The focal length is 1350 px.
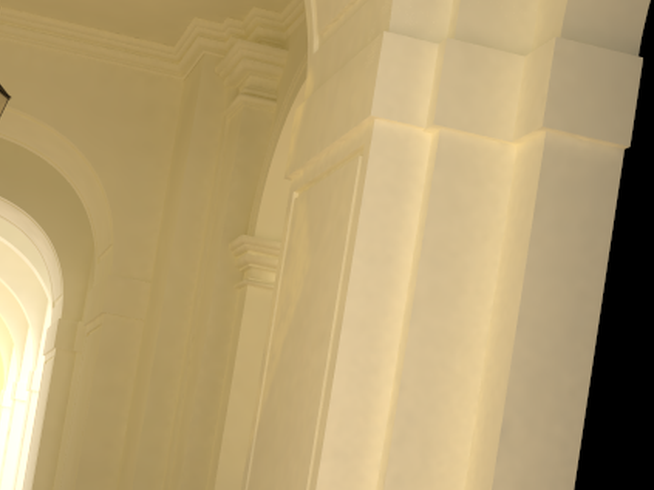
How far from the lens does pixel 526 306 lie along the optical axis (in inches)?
255

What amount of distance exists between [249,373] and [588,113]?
22.5 ft

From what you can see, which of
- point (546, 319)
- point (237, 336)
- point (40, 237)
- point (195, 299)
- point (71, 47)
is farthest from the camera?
point (40, 237)

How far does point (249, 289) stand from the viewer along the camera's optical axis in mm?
13136

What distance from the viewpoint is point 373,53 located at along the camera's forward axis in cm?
696

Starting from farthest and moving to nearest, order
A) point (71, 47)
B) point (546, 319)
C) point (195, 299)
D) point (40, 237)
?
1. point (40, 237)
2. point (71, 47)
3. point (195, 299)
4. point (546, 319)

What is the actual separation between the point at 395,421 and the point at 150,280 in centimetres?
881

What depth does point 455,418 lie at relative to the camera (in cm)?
661

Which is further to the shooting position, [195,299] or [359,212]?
[195,299]

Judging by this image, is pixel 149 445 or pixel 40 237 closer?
pixel 149 445

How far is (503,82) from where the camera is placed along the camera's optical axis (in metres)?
6.91

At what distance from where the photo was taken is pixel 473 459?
6543 millimetres

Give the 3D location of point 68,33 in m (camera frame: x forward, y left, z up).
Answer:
(15.00, 2.83, 2.30)

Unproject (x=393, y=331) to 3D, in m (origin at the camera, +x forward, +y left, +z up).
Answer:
(6.68, -0.32, -0.42)

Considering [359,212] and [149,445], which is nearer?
[359,212]

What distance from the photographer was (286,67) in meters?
13.7

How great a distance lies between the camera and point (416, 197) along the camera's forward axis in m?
6.83

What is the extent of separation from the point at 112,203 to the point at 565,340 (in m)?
9.23

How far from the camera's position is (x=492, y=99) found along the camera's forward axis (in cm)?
687

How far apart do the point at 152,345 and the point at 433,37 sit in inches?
306

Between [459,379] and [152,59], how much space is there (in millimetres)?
9419

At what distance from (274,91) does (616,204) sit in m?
7.57

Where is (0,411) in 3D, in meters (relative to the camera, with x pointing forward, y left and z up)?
(34.80, 8.56, -4.33)
